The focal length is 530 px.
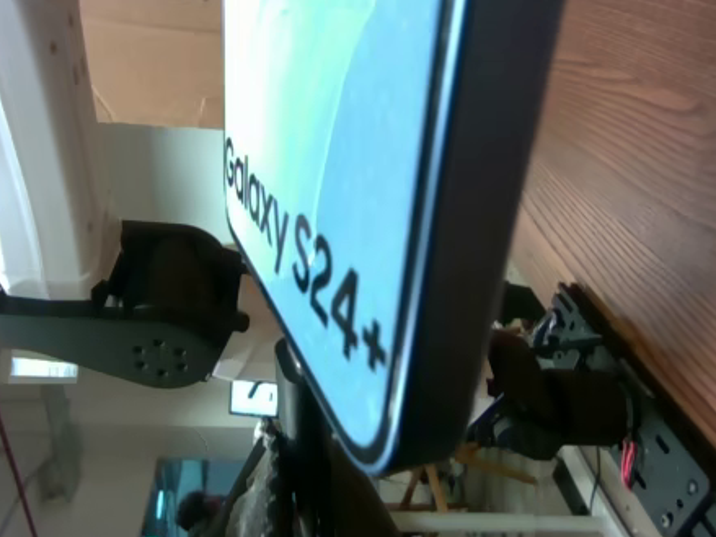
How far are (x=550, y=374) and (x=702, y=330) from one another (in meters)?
0.110

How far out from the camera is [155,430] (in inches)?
134.57

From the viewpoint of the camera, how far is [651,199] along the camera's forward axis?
460 millimetres

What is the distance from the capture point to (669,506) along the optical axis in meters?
0.390

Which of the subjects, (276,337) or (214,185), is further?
(214,185)

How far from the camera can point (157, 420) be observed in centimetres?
339.3

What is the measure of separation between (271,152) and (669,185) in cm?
45.1

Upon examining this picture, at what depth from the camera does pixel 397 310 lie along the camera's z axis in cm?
4.5

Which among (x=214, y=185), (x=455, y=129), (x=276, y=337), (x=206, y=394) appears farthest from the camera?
(x=206, y=394)

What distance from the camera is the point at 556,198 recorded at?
23.67 inches

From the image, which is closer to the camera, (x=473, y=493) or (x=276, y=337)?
(x=276, y=337)

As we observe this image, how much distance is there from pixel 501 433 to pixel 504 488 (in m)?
2.134

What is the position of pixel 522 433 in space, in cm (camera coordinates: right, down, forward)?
(12.0, 12.1, 39.6)

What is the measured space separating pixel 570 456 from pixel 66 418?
2.966 meters

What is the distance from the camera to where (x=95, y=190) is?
0.267 m

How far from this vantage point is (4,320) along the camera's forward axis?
278 mm

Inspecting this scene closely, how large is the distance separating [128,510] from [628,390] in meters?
3.648

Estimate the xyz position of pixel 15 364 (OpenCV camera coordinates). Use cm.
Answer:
(-179.3, 50.4, 262.7)

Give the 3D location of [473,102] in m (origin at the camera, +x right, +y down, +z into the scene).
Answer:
(0.009, -0.012, 0.040)

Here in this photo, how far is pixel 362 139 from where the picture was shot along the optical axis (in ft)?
0.166

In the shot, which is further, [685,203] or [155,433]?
[155,433]

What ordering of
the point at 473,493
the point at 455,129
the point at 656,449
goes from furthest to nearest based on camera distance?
the point at 473,493
the point at 656,449
the point at 455,129

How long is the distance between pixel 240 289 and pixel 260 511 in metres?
0.282
